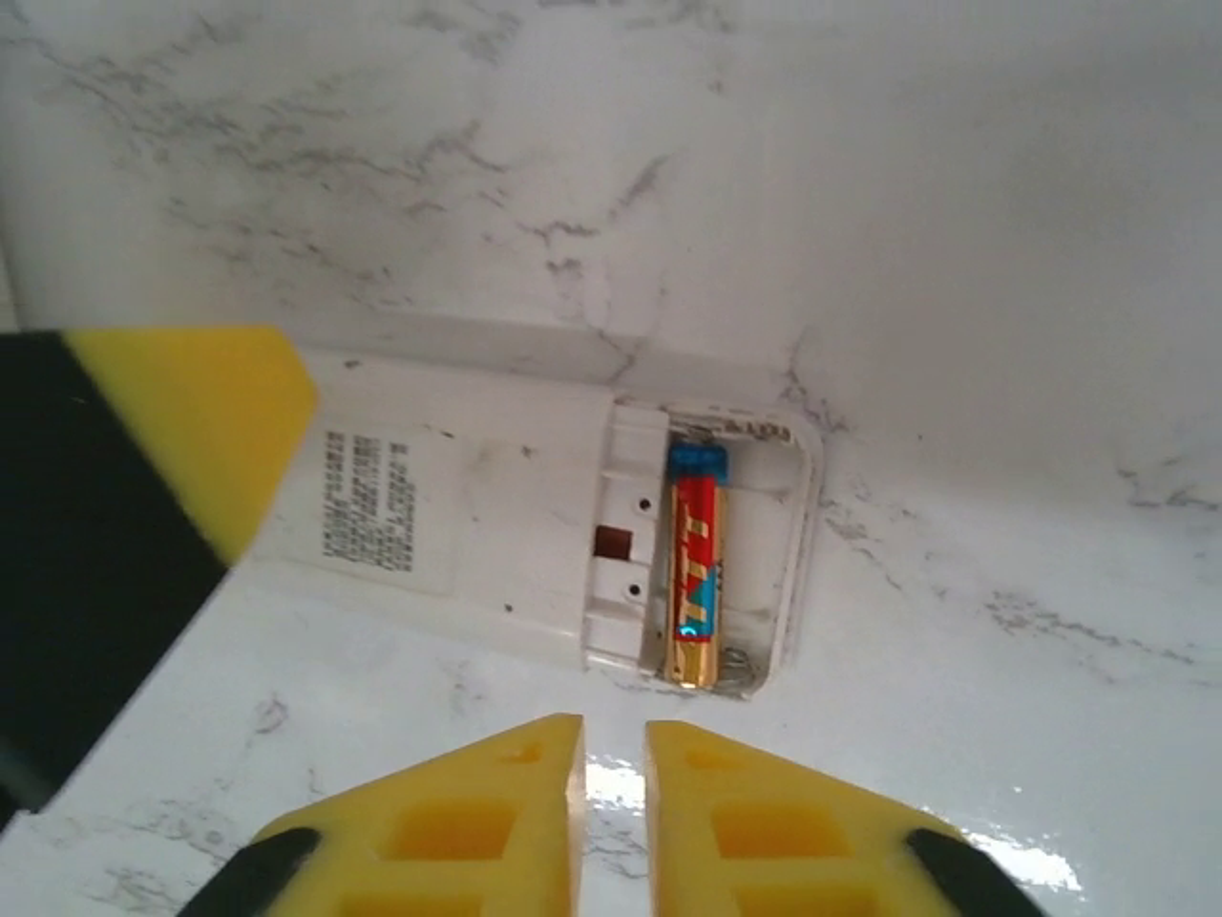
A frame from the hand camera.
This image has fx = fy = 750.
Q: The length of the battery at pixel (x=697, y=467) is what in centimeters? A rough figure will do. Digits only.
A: 4
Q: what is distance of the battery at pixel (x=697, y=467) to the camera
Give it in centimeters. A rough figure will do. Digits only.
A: 13
